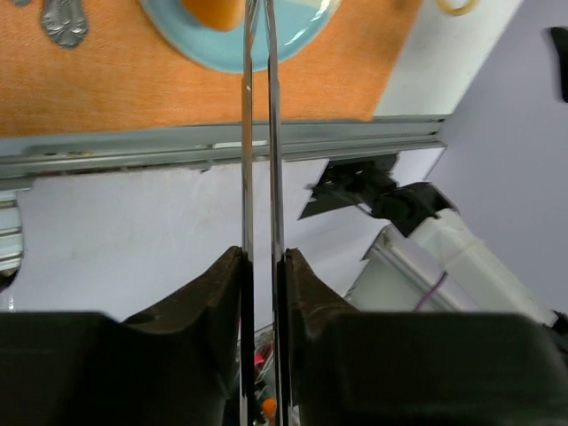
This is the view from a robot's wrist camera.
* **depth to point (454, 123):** 0.74 meters
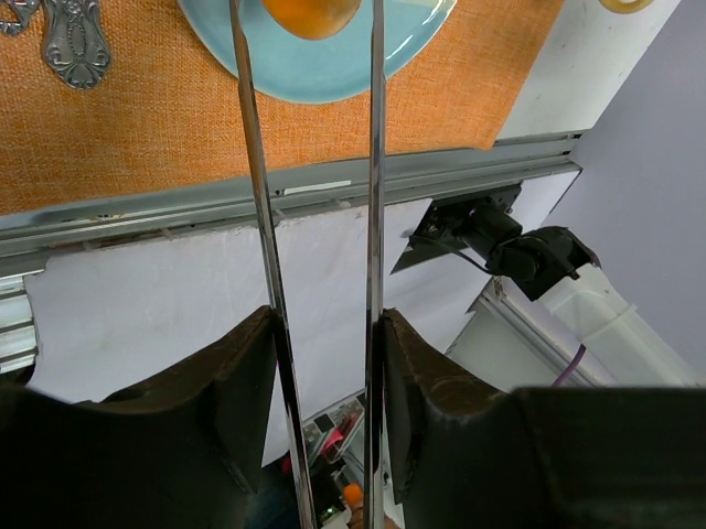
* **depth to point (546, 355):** 0.84 meters
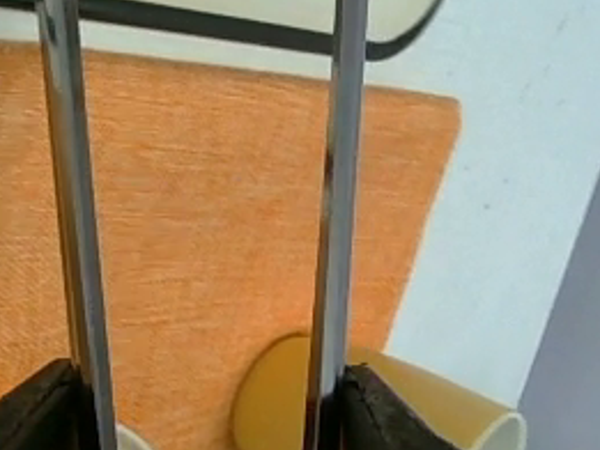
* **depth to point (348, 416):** 0.13 meters
